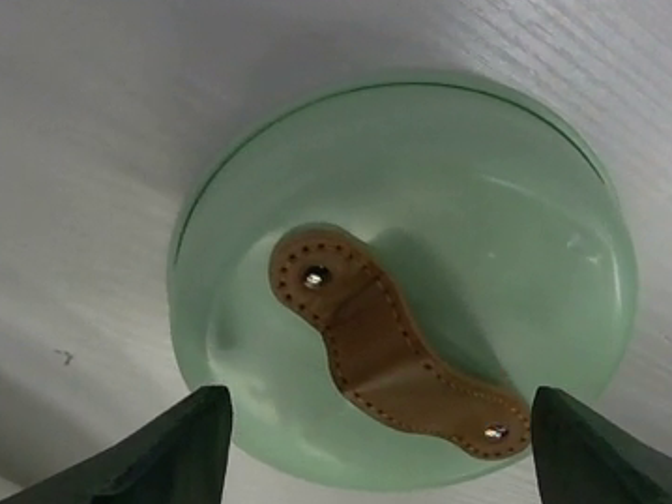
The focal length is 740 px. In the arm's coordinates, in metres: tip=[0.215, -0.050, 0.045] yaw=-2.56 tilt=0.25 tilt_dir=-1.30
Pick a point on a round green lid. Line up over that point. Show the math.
Round green lid: pixel (478, 197)
Spot straight below the gripper: (379, 405)
Error right in the image ~ 0.020 m
Error up in the image ~ 0.038 m
Image right, in the arm's axes = (cos(yaw), sin(yaw)) = (cos(-2.56), sin(-2.56)) = (-0.836, -0.549)
Image up, in the arm's axes = (-sin(yaw), cos(yaw)) = (0.549, -0.836)
Move = error right * image right + error up * image up = 0.020 * (-0.836, -0.549) + 0.038 * (0.549, -0.836) = (0.004, -0.043) m
Goal = tip + move = (0.215, -0.050) + (0.004, -0.043) = (0.219, -0.093) m
Distance to move = sqrt(0.004**2 + (-0.043)**2) = 0.043 m
Lined up to begin with (within 0.02 m)? 0.043 >= 0.02, so no
